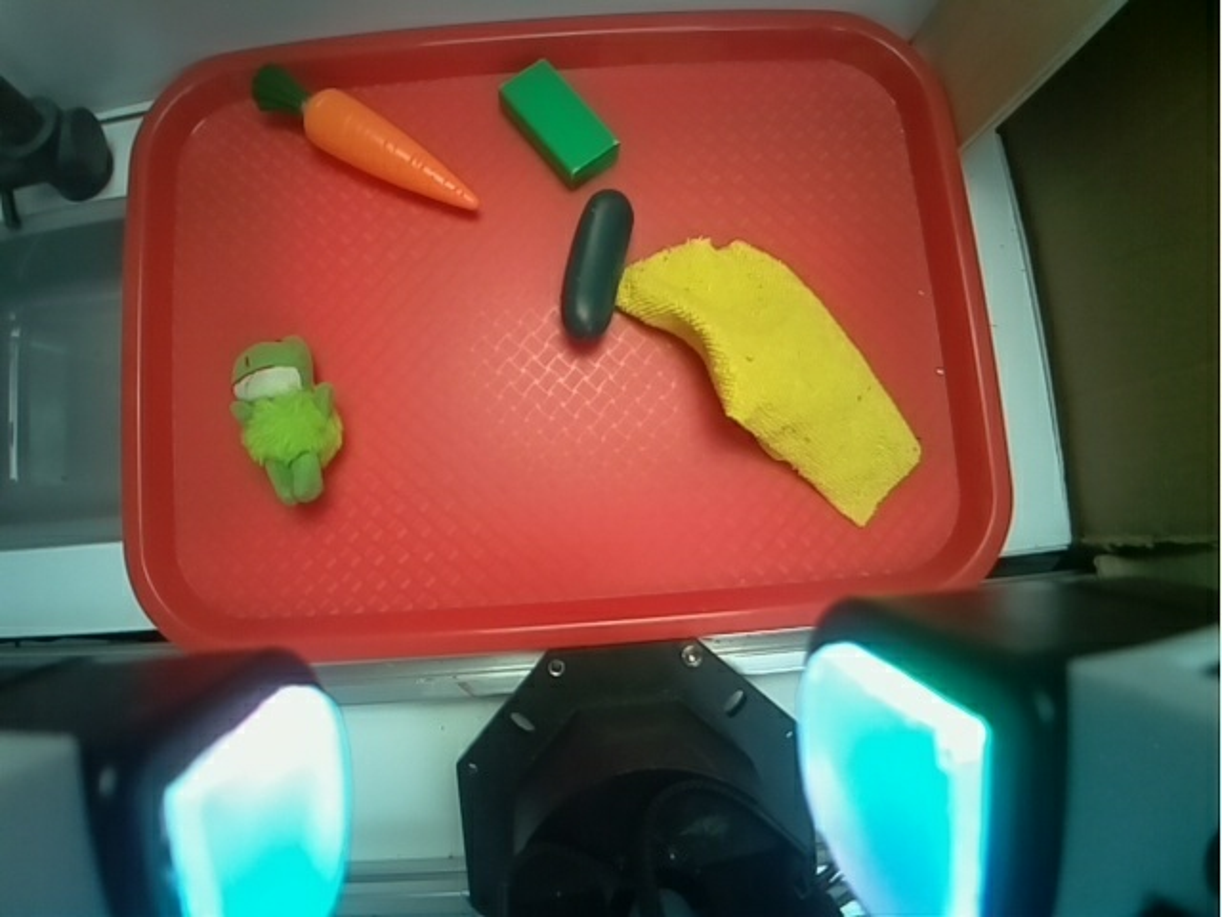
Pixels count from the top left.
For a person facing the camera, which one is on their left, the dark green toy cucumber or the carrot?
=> The dark green toy cucumber
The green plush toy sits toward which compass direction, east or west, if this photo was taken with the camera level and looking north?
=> West
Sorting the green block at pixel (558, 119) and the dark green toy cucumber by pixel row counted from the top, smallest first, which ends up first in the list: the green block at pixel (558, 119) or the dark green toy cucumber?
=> The green block
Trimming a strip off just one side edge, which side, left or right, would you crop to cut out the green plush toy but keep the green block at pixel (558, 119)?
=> Left
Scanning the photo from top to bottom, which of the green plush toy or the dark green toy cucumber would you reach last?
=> The green plush toy
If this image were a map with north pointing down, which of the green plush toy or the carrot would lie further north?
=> The green plush toy
